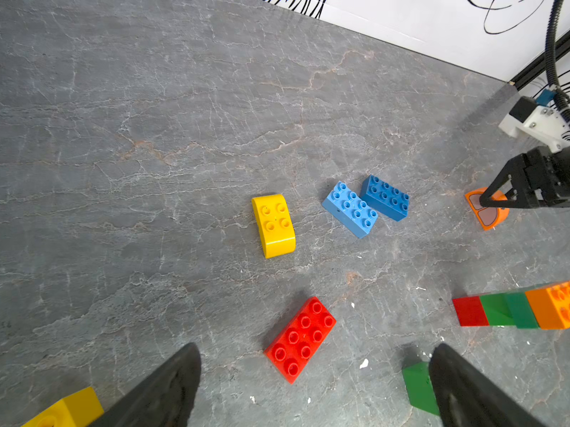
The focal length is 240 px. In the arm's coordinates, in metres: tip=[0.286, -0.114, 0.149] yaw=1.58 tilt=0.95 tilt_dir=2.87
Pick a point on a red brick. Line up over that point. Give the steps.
Red brick: pixel (300, 339)
Where the gripper would land: (259, 341)
Gap right in the image ≈ 0.033 m
Gap up in the image ≈ 0.002 m
Image right, in the arm's axes = (cos(yaw), sin(yaw)) = (cos(1.58), sin(1.58)) = (-0.009, 1.000)
Image up, in the arm's axes = (-sin(yaw), cos(yaw)) = (-1.000, -0.009)
Move = gap right × image right + gap up × image up = 0.033 × (-0.009, 1.000) + 0.002 × (-1.000, -0.009) = (-0.002, 0.033) m
Target = tip + move = (0.286, -0.114) + (-0.002, 0.033) = (0.284, -0.081) m
Distance to move = √((-0.002)² + 0.033²) = 0.033 m
Lined up before moving (within 0.02 m)? 0.033 ≥ 0.02, so no
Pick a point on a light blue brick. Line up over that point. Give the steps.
Light blue brick: pixel (349, 209)
Where the gripper would land: (259, 341)
Gap right in the image ≈ 0.088 m
Gap up in the image ≈ 0.131 m
Image right, in the arm's axes = (cos(yaw), sin(yaw)) = (cos(1.58), sin(1.58)) = (-0.009, 1.000)
Image up, in the arm's axes = (-sin(yaw), cos(yaw)) = (-1.000, -0.009)
Move = gap right × image right + gap up × image up = 0.088 × (-0.009, 1.000) + 0.131 × (-1.000, -0.009) = (-0.132, 0.087) m
Target = tip + move = (0.286, -0.114) + (-0.132, 0.087) = (0.154, -0.027) m
Distance to move = √((-0.132)² + 0.087²) = 0.158 m
Lined up before moving (within 0.02 m)? 0.158 ≥ 0.02, so no
